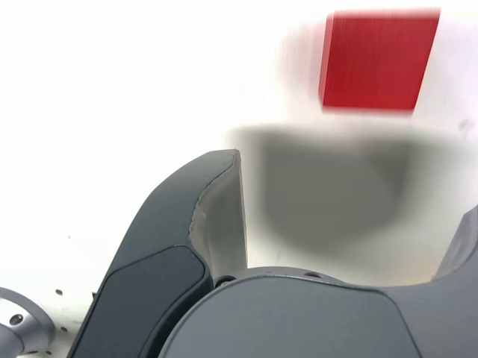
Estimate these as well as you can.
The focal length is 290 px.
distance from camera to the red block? About 123 millimeters from the camera.
